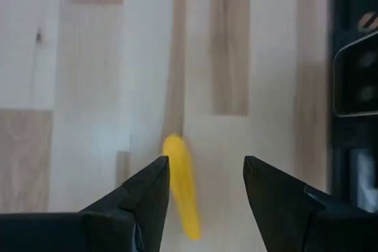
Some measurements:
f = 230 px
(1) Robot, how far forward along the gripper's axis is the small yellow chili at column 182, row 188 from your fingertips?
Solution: Looks like 0.024 m.
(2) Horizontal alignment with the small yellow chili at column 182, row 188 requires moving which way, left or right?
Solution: Left, as far as I can tell.
